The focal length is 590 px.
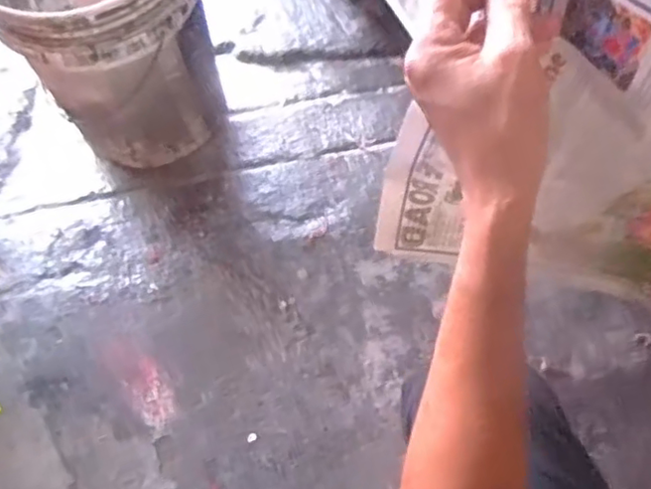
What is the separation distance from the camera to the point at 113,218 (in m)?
0.95

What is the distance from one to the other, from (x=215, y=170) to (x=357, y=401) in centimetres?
43.8

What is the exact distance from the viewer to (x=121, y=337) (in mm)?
842

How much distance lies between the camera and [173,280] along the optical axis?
89.0 cm

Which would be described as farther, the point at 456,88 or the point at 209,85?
the point at 209,85

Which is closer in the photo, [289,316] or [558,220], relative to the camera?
[558,220]

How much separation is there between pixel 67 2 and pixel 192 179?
318mm

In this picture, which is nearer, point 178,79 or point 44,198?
point 178,79

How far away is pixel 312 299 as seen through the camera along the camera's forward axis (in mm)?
874

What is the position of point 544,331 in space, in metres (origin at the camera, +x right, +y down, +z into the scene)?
(0.319, 0.129, 0.852)

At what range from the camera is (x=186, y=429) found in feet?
2.59

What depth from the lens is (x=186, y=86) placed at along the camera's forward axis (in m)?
0.91

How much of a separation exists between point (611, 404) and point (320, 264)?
461 millimetres

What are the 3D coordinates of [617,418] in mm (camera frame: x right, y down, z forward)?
(406, 243, 791)

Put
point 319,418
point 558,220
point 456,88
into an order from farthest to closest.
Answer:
point 319,418 > point 558,220 > point 456,88

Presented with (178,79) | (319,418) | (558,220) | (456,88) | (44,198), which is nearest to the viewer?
(456,88)

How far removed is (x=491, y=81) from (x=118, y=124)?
708 millimetres

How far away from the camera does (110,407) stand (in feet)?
2.64

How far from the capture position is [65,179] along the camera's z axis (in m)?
0.99

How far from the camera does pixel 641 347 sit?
81.8 centimetres

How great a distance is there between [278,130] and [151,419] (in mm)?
512

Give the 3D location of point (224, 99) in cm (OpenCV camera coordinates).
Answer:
(-17.0, -23.5, 105.4)

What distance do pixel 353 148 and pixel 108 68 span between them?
0.39 metres
